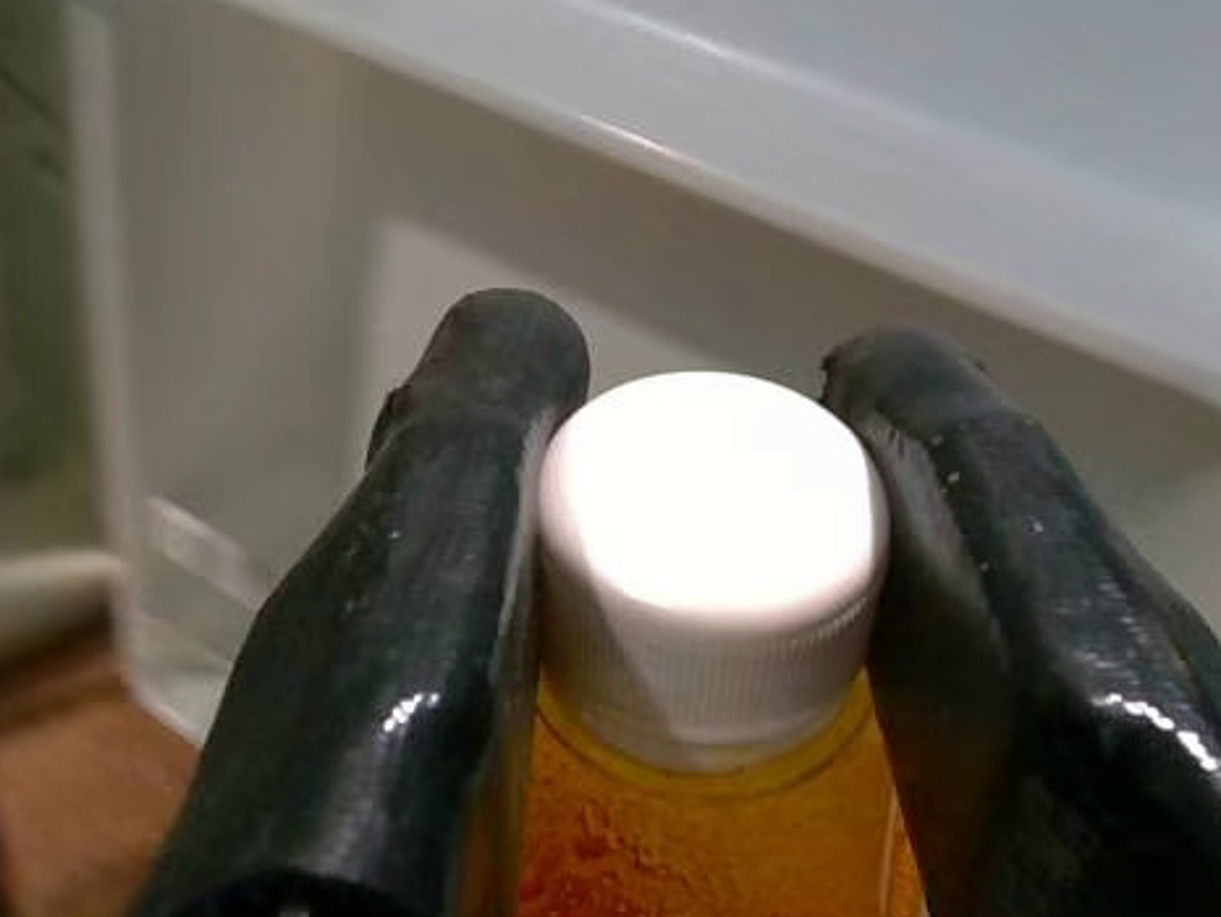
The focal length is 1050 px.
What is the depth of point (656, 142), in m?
0.245
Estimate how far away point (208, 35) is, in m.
0.296
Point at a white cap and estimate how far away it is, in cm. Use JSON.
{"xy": [713, 506], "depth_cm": 7.6}
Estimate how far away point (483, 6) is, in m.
0.283
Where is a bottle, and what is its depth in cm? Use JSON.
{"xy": [708, 810], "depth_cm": 8.0}
